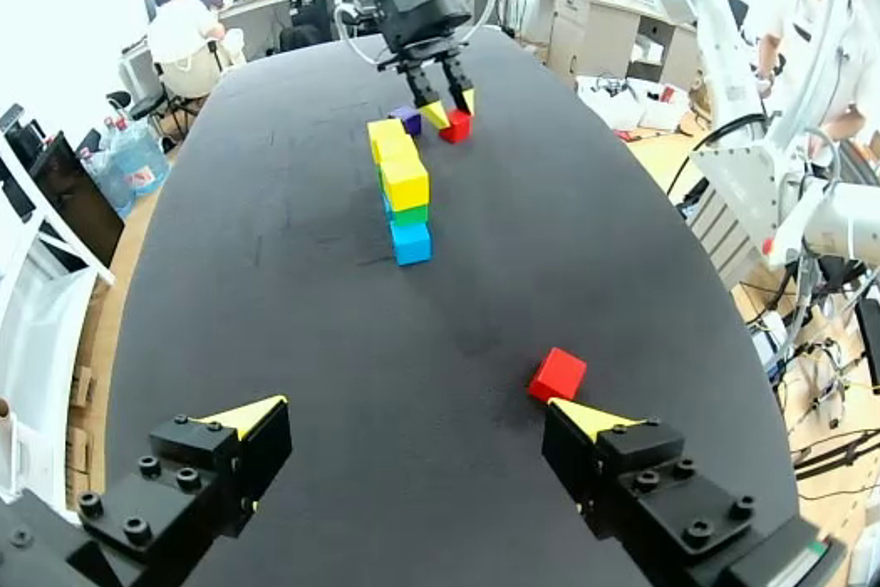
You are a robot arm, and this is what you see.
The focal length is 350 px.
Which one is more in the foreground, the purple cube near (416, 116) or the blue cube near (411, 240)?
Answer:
blue cube
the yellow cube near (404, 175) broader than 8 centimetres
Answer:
Nope.
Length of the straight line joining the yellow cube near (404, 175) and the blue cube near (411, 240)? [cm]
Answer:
6.2
